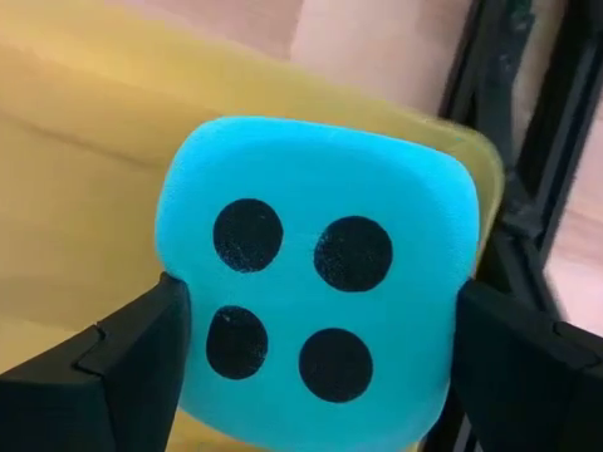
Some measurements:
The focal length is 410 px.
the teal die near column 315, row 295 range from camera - 9 cm
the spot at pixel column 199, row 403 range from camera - 10 cm
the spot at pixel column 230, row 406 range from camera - 10 cm
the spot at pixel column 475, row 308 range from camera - 9 cm
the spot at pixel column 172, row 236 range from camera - 10 cm
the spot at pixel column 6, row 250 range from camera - 17 cm
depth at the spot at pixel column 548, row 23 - 22 cm
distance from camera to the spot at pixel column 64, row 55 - 17 cm
